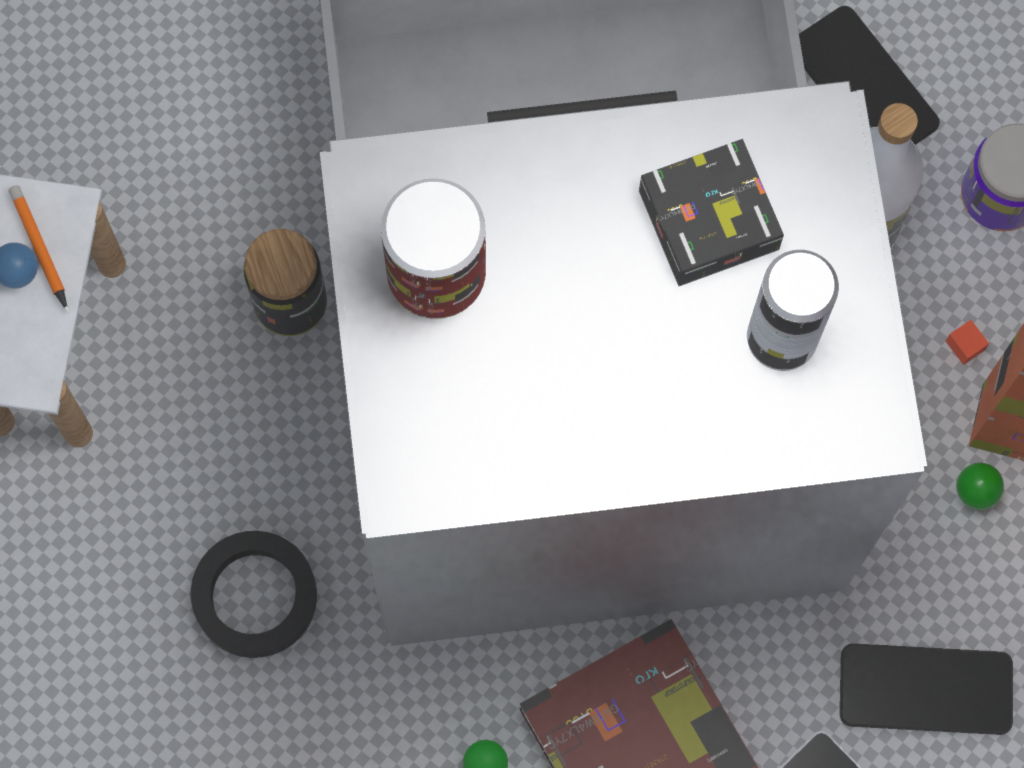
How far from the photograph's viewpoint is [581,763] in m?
2.327

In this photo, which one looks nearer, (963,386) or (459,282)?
(459,282)

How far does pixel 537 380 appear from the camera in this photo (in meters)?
1.970

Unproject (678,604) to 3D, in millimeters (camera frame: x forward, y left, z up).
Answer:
(2365, -148, -195)

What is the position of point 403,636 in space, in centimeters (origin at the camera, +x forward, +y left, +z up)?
(234.9, 9.6, -22.2)

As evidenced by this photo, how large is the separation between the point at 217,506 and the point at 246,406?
9.7 cm

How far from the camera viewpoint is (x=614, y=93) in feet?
7.726

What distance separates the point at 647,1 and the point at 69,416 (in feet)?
2.061

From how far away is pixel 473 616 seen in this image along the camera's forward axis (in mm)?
2297

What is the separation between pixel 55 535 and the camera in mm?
2413

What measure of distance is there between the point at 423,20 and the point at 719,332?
51.8 centimetres

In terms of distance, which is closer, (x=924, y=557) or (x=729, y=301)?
(x=729, y=301)

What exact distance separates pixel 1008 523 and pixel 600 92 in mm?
539

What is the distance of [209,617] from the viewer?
2369 millimetres

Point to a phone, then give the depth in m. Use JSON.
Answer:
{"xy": [864, 66], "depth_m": 2.527}

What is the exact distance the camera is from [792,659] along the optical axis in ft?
7.828

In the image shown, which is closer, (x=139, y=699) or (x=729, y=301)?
(x=729, y=301)

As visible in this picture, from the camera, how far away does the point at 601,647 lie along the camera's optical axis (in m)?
2.388
